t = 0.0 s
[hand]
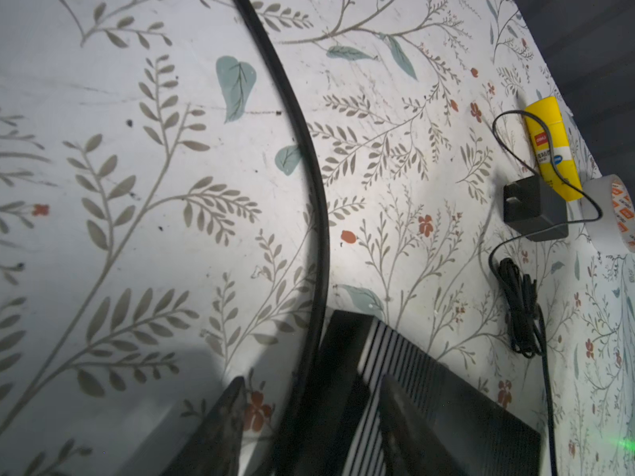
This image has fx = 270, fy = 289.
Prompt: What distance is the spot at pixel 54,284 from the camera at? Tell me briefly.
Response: I'd estimate 8.1cm.

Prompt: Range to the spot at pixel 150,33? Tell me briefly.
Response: Around 10.7cm.

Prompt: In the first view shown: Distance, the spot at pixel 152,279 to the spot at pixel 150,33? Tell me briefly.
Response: Just about 9.3cm.

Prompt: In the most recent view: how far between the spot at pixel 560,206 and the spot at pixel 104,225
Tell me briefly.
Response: Somewhere around 31.0cm.

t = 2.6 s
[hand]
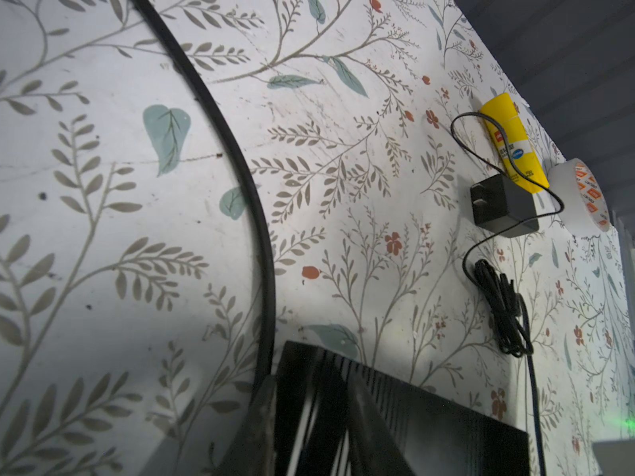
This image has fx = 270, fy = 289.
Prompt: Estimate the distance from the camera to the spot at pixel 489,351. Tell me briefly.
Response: That's 19.3cm.

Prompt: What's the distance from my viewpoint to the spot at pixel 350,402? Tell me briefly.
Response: The depth is 8.3cm.

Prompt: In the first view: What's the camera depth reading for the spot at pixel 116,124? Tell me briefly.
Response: About 9.6cm from the camera.

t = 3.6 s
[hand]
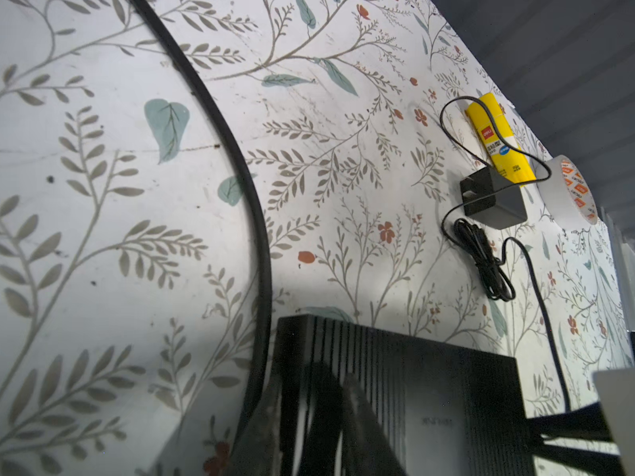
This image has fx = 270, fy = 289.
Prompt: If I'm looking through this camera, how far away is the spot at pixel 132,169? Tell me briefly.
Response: It's roughly 10.9cm from the lens.

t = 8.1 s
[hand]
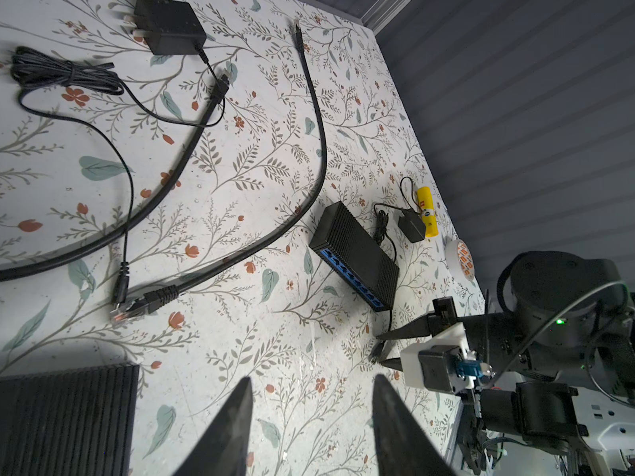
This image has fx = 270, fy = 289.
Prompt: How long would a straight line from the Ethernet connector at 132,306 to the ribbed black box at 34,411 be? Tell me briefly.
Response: Roughly 6.3cm.

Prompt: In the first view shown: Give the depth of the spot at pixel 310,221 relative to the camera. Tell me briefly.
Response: Close to 13.2cm.

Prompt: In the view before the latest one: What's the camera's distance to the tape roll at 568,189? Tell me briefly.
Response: Looks like 31.8cm.

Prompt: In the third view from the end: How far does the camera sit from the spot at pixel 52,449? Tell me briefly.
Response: The depth is 7.6cm.

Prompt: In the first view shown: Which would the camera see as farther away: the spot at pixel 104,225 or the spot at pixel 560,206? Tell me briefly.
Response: The farther one is the spot at pixel 560,206.

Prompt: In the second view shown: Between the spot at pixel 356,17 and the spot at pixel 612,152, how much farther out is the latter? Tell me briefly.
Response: About 19.1cm.

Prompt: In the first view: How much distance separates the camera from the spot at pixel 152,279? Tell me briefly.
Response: 9.5cm or so.

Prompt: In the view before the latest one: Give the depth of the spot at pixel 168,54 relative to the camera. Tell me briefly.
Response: It's roughly 13.3cm from the lens.

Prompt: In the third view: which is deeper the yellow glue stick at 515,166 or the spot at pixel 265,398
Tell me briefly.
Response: The yellow glue stick at 515,166 is deeper.

